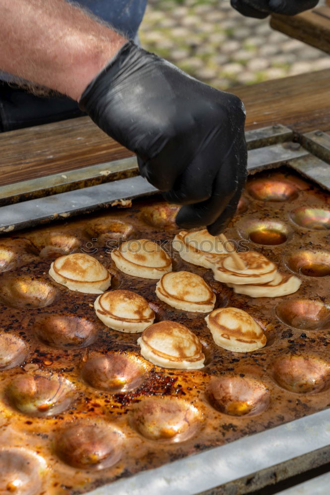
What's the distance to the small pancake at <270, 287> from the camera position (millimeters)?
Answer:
685 millimeters
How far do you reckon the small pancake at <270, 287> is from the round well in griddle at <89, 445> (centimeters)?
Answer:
20.1 centimeters
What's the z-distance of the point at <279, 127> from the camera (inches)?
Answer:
34.2 inches
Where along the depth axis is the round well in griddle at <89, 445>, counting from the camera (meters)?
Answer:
0.566 meters
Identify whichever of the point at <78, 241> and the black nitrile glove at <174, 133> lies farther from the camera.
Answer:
the point at <78, 241>
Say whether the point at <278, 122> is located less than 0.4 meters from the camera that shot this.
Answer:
nope
